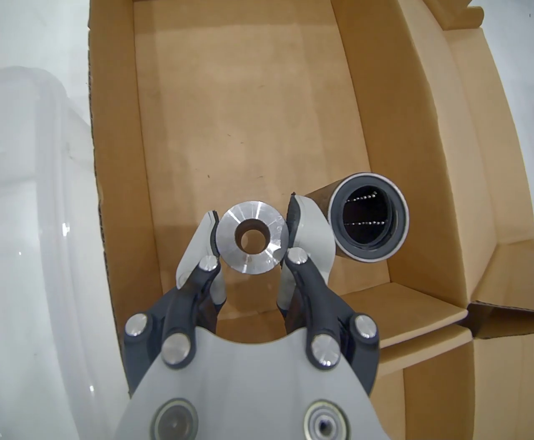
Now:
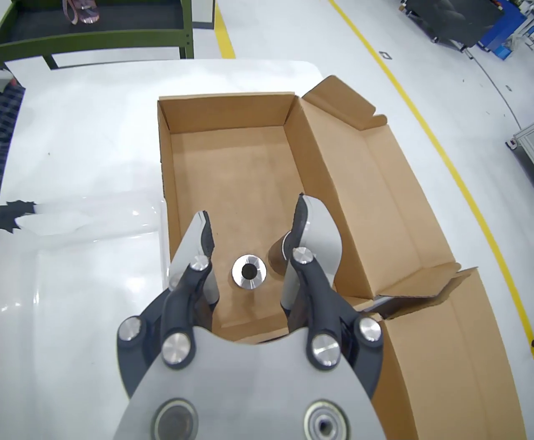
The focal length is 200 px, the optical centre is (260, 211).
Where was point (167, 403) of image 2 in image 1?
on the gripper
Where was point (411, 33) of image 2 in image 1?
out of view
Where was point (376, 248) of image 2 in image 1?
[478, 220]
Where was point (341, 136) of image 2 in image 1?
[428, 22]
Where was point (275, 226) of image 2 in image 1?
[306, 168]
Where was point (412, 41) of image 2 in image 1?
out of view
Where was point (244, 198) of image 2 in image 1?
[256, 116]
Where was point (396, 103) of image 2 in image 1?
hidden
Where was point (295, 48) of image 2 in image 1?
out of view
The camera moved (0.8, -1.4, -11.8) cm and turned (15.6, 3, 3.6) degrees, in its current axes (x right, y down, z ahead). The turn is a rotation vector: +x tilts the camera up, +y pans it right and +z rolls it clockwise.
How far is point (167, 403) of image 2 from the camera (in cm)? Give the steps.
In image 1: it moves with the camera, so can't triangulate
Depth ≈ 4.6 cm
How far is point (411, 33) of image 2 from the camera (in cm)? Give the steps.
In image 1: out of view, so can't triangulate
Depth ≈ 233.7 cm
